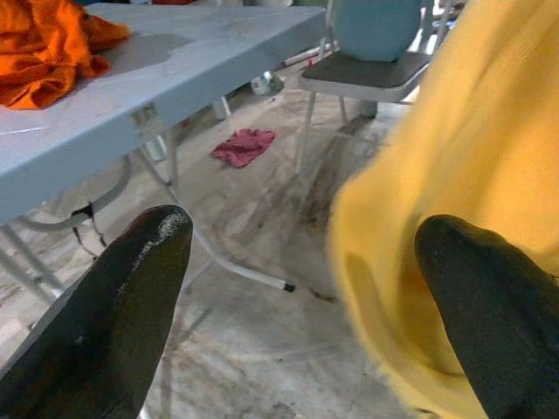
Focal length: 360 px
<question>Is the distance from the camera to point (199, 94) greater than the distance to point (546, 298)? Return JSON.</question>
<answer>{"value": true}</answer>
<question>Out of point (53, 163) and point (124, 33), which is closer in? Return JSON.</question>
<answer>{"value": "point (53, 163)"}</answer>
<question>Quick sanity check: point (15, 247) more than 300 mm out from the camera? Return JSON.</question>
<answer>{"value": true}</answer>
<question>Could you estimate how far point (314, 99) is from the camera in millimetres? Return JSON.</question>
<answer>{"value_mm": 1309}</answer>
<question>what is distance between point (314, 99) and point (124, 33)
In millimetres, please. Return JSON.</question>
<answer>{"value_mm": 808}</answer>
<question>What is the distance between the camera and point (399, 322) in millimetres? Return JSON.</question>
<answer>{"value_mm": 105}</answer>
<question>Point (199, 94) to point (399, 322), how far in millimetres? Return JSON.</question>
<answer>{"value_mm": 394}</answer>
